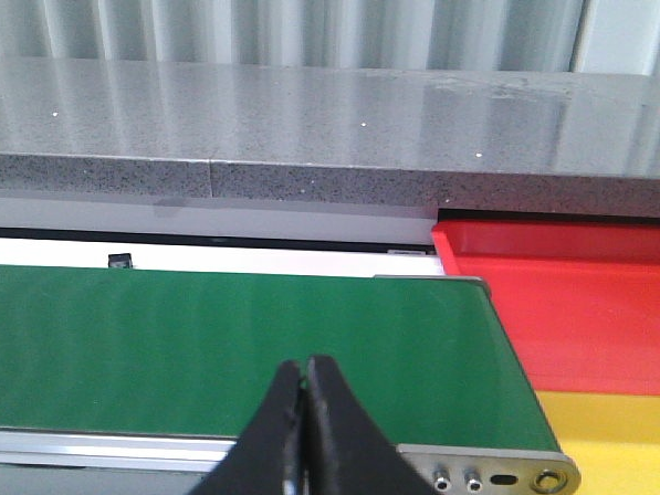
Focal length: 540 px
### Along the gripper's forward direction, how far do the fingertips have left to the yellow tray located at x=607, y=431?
17.7 cm

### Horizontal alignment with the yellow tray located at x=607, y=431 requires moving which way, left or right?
Right

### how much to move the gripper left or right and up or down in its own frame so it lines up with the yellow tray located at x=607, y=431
Right 18.0 cm; down 14.8 cm

